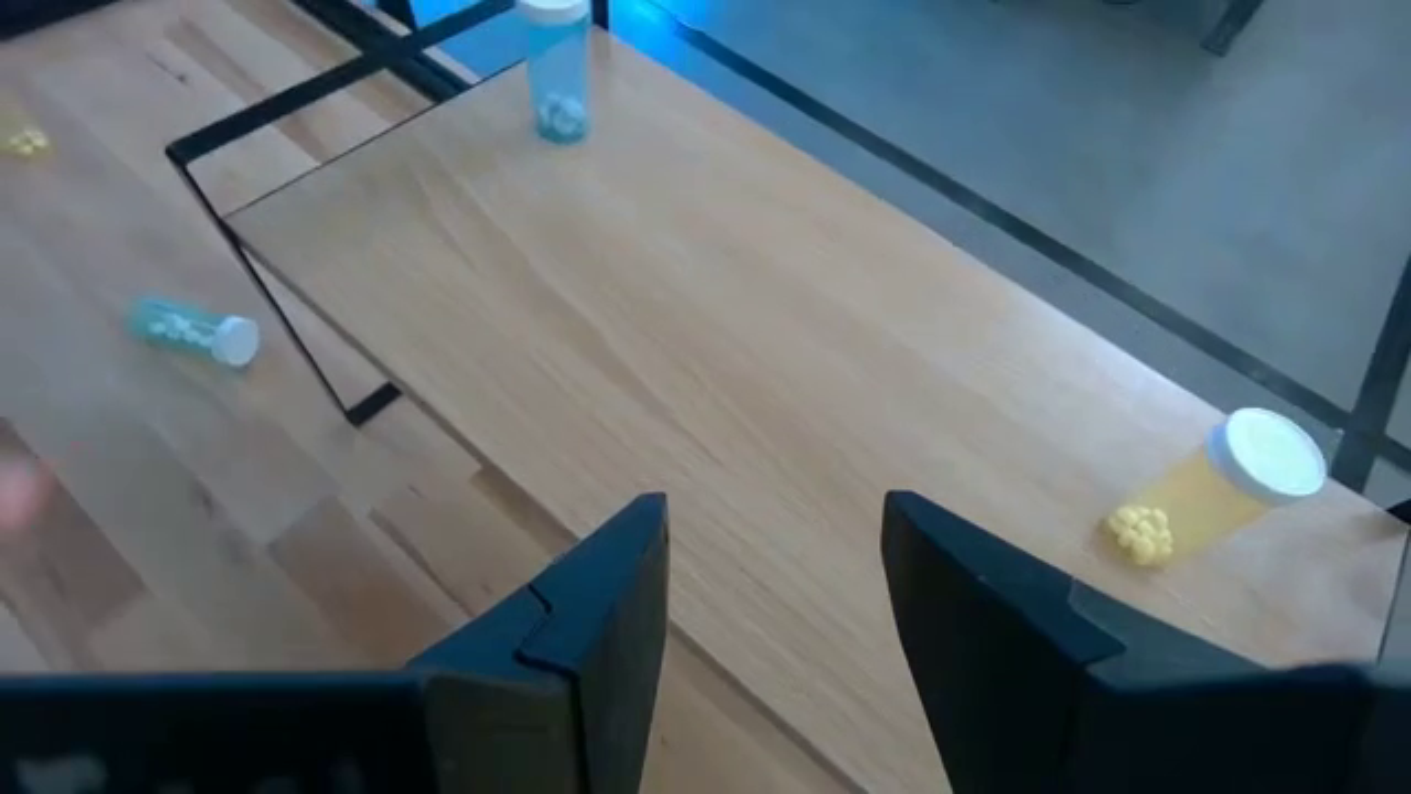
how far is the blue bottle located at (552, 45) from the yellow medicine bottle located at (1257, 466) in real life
Approximately 27.1 cm.
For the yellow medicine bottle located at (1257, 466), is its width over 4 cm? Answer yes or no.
no
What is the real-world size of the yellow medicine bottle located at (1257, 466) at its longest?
About 6.3 cm, I think.
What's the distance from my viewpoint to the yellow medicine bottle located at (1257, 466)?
Its depth is about 18.2 cm.
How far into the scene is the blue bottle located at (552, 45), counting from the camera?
Around 27.4 cm.
